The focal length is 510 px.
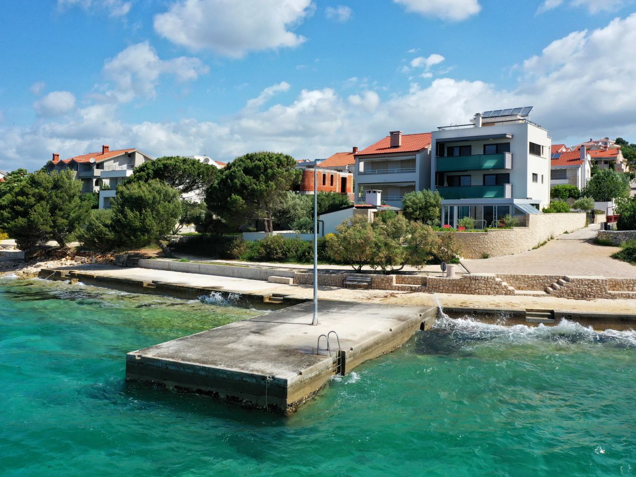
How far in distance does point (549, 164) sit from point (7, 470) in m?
50.6

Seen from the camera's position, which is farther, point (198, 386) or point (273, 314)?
point (273, 314)

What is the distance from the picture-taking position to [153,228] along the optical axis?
39.0 m

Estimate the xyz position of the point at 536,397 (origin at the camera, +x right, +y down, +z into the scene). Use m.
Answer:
(6.17, 4.48, 14.44)

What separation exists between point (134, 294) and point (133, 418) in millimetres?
19777

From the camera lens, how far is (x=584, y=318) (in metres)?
21.4

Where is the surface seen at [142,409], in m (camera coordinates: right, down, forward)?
(-4.61, 4.50, 13.40)

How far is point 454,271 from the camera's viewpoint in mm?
27633

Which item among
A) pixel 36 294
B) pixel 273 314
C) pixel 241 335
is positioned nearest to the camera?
pixel 241 335

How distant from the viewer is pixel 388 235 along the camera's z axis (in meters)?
29.1

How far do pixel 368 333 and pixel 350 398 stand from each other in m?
4.19

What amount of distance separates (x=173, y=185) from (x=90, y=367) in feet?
120

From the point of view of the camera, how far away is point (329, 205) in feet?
150

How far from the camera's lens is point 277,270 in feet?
106

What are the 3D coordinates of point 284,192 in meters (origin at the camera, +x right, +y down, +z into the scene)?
(-2.84, -3.97, 43.67)

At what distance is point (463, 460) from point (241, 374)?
577 cm

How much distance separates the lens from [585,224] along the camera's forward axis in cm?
4622

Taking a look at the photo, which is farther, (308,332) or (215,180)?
(215,180)

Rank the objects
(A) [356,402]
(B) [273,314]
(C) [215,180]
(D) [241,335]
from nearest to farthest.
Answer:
(A) [356,402] → (D) [241,335] → (B) [273,314] → (C) [215,180]

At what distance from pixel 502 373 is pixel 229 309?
14.4 m

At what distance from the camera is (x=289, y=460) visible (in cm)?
1099

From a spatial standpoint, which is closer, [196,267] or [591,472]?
[591,472]

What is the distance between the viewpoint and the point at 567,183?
64.7 metres
